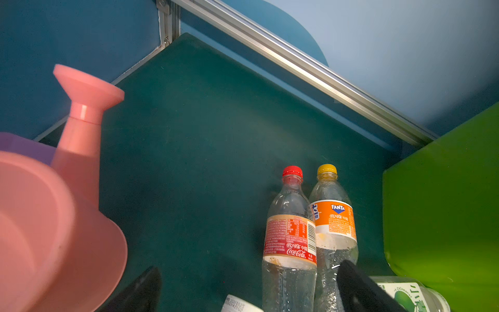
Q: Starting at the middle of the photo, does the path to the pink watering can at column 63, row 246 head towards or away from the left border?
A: towards
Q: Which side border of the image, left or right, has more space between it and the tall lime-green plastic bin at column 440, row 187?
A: left
